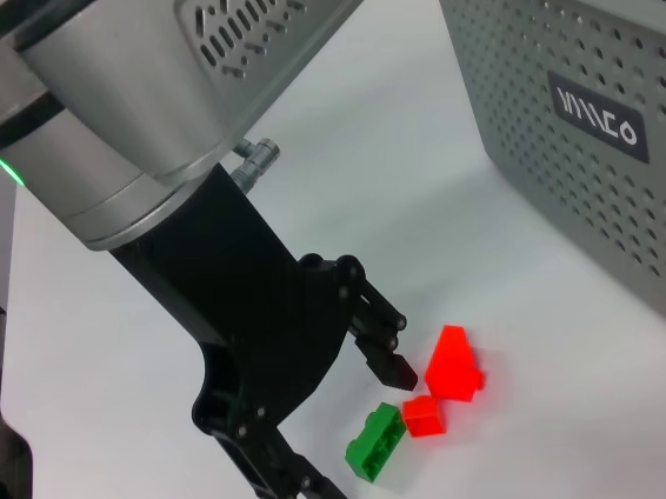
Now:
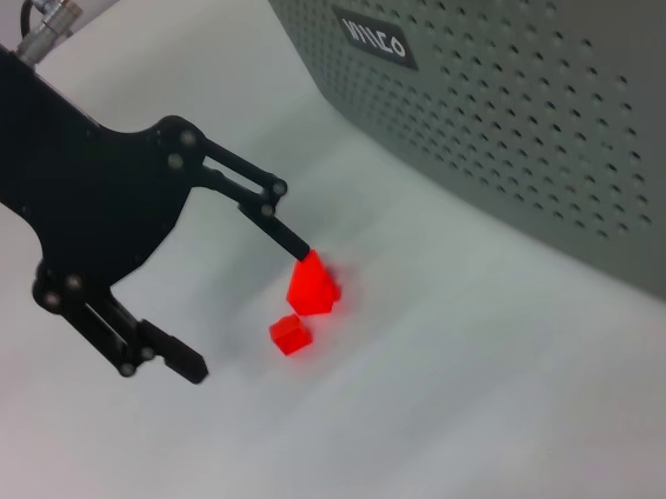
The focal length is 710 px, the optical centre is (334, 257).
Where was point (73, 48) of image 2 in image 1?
hidden
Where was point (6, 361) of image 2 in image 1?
[110, 368]
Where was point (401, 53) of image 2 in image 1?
[631, 141]
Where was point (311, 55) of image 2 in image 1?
[491, 112]
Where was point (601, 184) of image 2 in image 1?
out of view
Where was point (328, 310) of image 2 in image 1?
[469, 398]
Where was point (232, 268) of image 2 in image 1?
hidden
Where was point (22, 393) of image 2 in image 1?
[122, 407]
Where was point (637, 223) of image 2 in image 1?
out of view
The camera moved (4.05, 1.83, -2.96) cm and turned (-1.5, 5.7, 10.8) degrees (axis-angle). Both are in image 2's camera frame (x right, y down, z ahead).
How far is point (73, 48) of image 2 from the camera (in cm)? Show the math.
Same point in image 1: hidden, so can't triangulate
Estimated depth ≈ 71.4 cm
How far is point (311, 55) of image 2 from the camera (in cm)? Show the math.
Same point in image 1: (491, 112)
Lens distortion: small
With the camera's turn undone = (491, 112) rotated by (1.5, -5.7, -10.8) degrees = (388, 75)
Parallax in x = 388 - 311 = 77 px
Pixels from centre = 388 - 334 = 54 px
Depth = (focal length * move right - pixels from centre * move ahead) / parallax = (710 * 4.05 - 54 * (-2.96)) / 77 = (2875.5 - (-159.84)) / 77 = 3035.34 / 77 = 39.4 cm
